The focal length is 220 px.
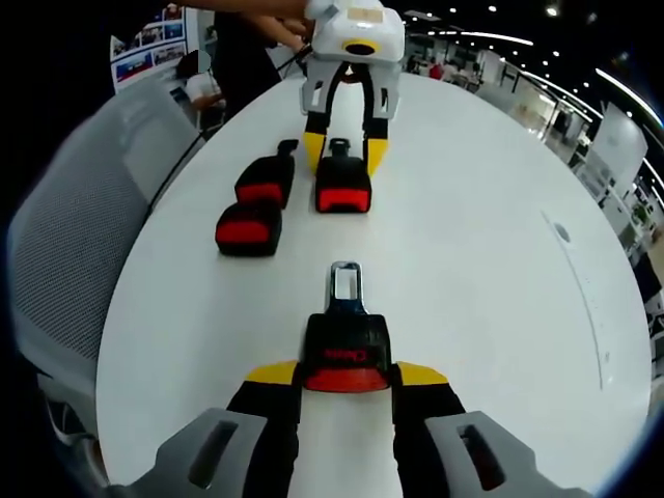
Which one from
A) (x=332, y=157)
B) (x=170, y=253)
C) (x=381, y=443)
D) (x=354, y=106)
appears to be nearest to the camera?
(x=381, y=443)

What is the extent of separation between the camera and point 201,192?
0.226 m

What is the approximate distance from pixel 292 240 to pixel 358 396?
5.24 inches

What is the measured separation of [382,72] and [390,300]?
0.720 feet

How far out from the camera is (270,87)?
815 mm

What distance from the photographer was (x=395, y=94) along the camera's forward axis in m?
0.177

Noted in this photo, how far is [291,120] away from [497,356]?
18.08 inches

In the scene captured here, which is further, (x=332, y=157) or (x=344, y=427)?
(x=332, y=157)

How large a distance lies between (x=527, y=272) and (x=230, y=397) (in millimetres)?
292

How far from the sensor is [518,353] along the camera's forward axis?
0.127 meters

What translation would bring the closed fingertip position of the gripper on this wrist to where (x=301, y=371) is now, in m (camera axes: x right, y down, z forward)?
(-0.024, -0.003, -0.024)

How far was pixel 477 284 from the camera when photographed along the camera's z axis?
165mm

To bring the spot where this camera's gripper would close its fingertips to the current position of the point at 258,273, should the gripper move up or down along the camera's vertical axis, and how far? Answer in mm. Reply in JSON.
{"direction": "up", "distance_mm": 49}

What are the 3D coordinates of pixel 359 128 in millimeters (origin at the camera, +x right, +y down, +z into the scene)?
(34, -223, 333)

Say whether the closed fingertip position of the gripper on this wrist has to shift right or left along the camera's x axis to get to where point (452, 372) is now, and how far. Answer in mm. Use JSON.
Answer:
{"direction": "right", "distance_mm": 75}

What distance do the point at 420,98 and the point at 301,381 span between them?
0.790m

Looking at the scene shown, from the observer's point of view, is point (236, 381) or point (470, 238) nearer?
point (236, 381)

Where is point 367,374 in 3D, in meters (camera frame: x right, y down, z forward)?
(0.014, 0.060, 0.101)

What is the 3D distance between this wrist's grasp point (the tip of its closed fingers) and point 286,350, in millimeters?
39

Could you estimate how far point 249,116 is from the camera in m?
0.386

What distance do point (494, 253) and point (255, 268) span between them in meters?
0.227

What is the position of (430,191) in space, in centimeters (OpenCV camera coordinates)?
(10.6, -7.7, 23.4)

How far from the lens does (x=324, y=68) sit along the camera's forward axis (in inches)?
6.22

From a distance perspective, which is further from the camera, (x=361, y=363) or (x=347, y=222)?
(x=347, y=222)

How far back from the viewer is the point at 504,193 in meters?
0.254

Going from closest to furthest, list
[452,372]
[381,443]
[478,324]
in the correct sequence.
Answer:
[381,443], [452,372], [478,324]

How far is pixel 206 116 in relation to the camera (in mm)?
1228
